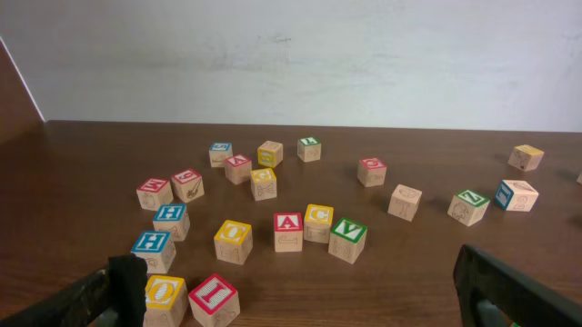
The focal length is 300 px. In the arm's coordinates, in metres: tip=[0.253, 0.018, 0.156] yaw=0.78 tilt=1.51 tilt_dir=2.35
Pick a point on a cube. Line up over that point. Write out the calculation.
Cube: at (516, 194)
Spot straight below the gripper: below the picture
Error right in the picture ≈ 0.290 m
Error up in the picture ≈ 0.239 m
Picture right, in the arm's axes = (cos(yaw), sin(yaw)) = (cos(0.78), sin(0.78)) = (0.711, 0.703)
Picture up, in the arm's axes = (-sin(yaw), cos(yaw)) = (-0.703, 0.711)
Move = error right * picture right + error up * picture up = 0.290 * (0.711, 0.703) + 0.239 * (-0.703, 0.711) = (0.038, 0.374) m
Goal = tip + move = (0.253, 0.018) + (0.038, 0.374) = (0.291, 0.392) m
Length of the move = sqrt(0.038^2 + 0.374^2) = 0.376 m
Lined up to begin with (within 0.02 m)? 0.376 >= 0.02, so no
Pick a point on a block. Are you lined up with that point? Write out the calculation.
Block: at (233, 237)
Spot straight below the gripper: below the picture
Error right in the picture ≈ -0.056 m
Error up in the picture ≈ 0.157 m
Picture right, in the arm's axes = (cos(yaw), sin(yaw)) = (cos(0.78), sin(0.78)) = (0.711, 0.703)
Picture up, in the arm's axes = (-sin(yaw), cos(yaw)) = (-0.703, 0.711)
Move = error right * picture right + error up * picture up = -0.056 * (0.711, 0.703) + 0.157 * (-0.703, 0.711) = (-0.150, 0.072) m
Goal = tip + move = (0.253, 0.018) + (-0.150, 0.072) = (0.103, 0.090) m
Length of the move = sqrt((-0.150)^2 + 0.072^2) = 0.166 m
Lined up (within 0.02 m)? 0.166 >= 0.02, so no
